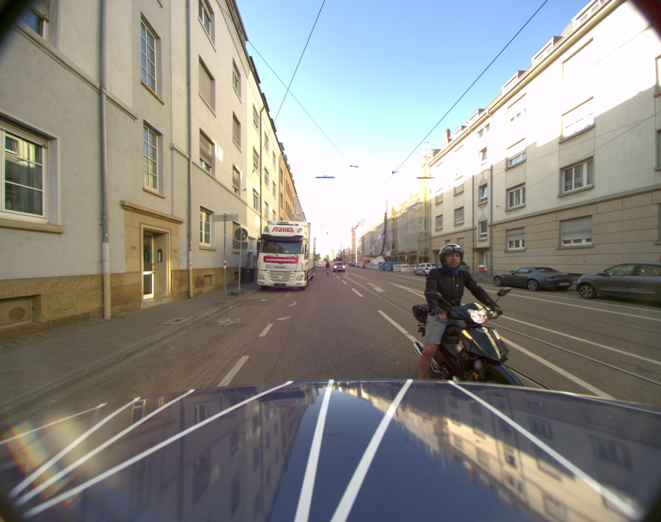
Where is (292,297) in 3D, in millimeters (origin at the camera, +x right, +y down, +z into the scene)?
(-1830, 1584, 10790)

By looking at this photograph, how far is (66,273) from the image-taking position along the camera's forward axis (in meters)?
4.80

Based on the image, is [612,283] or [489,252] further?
[489,252]

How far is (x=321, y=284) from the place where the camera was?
657 inches

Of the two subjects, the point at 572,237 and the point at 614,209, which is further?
the point at 572,237

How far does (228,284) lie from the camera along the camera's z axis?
13.1 metres

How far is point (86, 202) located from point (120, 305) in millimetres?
2596

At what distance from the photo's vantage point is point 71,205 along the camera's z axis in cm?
490

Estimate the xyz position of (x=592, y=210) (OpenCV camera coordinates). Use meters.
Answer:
(14.19, -2.90, 12.62)

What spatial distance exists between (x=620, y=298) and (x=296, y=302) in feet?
39.6

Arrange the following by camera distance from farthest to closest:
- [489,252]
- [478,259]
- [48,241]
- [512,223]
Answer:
[478,259], [489,252], [512,223], [48,241]

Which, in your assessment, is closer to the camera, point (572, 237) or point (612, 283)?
point (612, 283)

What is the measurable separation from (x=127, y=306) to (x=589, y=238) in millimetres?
21129

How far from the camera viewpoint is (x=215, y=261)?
11.5 metres

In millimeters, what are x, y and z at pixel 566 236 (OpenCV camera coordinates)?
(14297, -1620, 14141)

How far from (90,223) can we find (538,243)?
22186 mm

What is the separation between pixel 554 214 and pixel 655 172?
14.9 ft

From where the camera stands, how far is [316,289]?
13655 millimetres

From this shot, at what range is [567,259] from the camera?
13941 millimetres

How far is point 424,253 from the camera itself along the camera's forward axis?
101 ft

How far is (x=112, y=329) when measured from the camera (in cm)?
526

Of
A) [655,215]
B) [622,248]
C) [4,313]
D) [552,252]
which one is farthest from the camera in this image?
[552,252]

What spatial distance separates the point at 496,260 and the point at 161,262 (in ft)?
75.3
